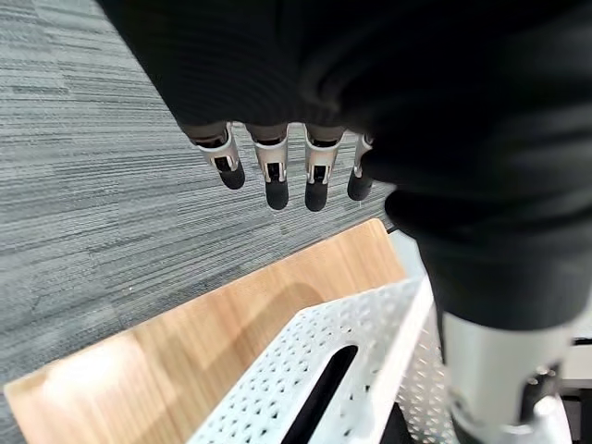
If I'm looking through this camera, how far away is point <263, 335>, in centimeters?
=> 27.9
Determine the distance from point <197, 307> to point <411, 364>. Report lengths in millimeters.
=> 182
